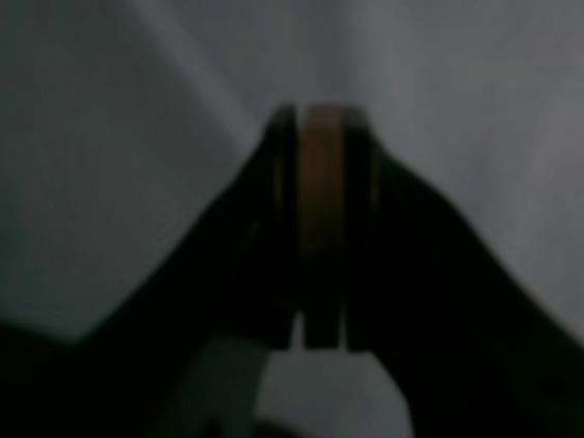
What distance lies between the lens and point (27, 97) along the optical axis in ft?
0.610

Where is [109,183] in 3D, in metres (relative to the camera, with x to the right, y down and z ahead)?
(-0.059, -0.012, 0.190)

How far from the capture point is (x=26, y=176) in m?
0.186

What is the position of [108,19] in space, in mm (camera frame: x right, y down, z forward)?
(-61, -66, 190)

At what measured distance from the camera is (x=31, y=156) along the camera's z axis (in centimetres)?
18.6

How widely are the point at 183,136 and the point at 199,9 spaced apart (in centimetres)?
4.4

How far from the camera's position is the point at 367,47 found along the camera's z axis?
0.670 ft

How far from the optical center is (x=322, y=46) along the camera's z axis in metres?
0.202

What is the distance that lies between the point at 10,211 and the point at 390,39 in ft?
0.461

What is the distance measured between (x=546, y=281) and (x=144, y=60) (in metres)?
0.165

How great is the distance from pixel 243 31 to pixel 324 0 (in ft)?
0.105

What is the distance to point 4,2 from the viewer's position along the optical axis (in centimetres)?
18.5

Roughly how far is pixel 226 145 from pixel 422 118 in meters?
0.072

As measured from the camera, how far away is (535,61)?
0.214 metres

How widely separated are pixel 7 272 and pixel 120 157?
48mm

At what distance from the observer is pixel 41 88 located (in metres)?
0.187

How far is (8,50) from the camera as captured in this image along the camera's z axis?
0.185 meters

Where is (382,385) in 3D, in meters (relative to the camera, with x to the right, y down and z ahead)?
(0.032, 0.057, 0.202)
